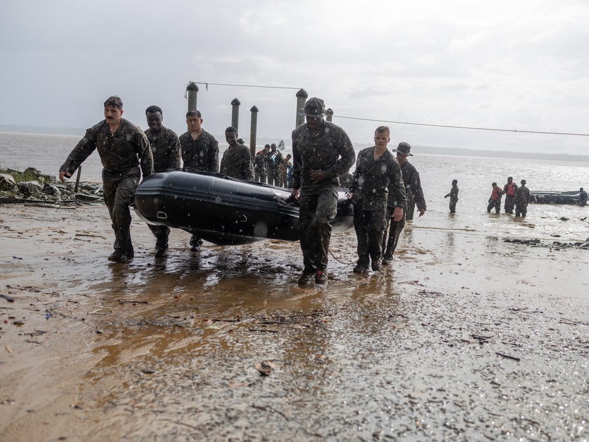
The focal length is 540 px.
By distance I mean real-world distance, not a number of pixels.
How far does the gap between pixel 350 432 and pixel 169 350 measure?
4.28 ft

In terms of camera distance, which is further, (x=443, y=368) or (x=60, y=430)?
(x=443, y=368)

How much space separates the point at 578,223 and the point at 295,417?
18.4 meters

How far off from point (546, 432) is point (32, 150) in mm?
75154

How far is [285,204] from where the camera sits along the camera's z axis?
19.0 ft

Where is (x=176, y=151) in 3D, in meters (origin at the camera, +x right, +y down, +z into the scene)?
(-1.45, -0.85, 6.61)

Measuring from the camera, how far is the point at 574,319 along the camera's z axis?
4.33 metres

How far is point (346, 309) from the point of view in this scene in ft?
14.3

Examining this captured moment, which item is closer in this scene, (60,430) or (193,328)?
(60,430)

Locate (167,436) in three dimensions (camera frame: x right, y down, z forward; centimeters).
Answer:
(-52, 89, 222)

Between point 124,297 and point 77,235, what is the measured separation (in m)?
3.59

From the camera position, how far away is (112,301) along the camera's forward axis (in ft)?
13.9

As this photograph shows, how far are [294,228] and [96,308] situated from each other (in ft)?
8.03

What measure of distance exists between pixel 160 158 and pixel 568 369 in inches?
201

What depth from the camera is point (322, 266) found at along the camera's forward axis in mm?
5334

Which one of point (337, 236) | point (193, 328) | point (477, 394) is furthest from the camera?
point (337, 236)

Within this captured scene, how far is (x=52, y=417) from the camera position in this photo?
2358mm

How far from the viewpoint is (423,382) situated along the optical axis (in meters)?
2.90

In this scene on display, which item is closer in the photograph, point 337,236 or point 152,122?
point 152,122

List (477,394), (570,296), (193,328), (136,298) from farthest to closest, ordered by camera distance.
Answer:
(570,296)
(136,298)
(193,328)
(477,394)

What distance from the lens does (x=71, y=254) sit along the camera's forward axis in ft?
20.0

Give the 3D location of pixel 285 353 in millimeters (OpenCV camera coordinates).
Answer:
(-51, 797, 3223)

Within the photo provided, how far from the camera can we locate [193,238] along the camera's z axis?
7016 millimetres
